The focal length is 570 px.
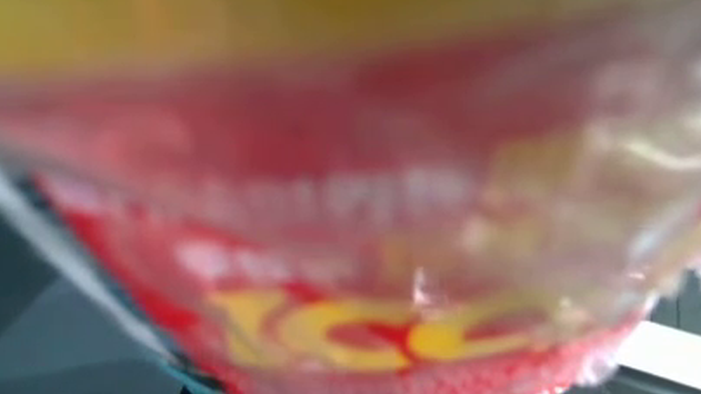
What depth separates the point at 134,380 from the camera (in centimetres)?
22.4

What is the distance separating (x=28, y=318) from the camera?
23.2 centimetres

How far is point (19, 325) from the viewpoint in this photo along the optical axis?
229 millimetres

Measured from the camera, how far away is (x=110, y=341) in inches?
9.21
